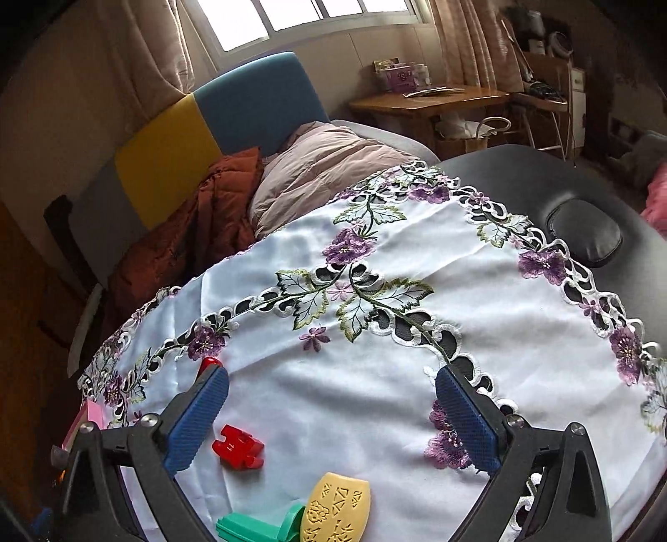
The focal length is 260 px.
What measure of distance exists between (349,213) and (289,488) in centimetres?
33.7

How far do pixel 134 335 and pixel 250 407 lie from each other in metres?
0.312

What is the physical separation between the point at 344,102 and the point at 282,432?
125.4cm

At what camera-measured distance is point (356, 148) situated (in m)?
0.473

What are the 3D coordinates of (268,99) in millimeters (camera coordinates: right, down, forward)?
(-210, -634, 653)

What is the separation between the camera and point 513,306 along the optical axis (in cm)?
19.1

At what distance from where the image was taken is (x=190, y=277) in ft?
1.911

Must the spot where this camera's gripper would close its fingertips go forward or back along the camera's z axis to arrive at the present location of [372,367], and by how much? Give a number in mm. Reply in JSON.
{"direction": "forward", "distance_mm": 78}

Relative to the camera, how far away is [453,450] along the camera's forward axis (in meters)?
0.141

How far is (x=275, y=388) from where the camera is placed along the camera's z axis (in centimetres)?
22.2

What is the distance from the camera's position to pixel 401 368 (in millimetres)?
197

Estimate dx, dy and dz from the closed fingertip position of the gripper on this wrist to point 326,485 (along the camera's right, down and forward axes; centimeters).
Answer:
(-0.5, 9.3, 0.7)

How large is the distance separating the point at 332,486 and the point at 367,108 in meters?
1.042

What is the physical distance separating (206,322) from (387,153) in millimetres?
447

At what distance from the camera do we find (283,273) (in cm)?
31.7

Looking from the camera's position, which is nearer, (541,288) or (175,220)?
(541,288)

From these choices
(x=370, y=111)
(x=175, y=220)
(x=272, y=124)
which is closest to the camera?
(x=175, y=220)

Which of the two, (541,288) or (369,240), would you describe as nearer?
(541,288)

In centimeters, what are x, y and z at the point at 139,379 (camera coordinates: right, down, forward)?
(-28.1, 12.8, 28.0)

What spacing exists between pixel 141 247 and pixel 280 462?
808mm

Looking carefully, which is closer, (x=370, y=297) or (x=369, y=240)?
(x=370, y=297)

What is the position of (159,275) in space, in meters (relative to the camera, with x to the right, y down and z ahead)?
(-0.428, -0.041, 0.533)

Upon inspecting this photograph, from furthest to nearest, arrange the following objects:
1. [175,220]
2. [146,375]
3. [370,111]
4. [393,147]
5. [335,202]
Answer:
[370,111]
[175,220]
[393,147]
[335,202]
[146,375]

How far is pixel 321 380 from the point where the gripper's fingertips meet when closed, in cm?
9.5

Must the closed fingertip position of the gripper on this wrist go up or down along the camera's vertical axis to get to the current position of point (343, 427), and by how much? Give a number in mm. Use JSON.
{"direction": "down", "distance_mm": 70}

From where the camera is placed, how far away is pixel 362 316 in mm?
243

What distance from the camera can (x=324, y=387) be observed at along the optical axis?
0.209 metres
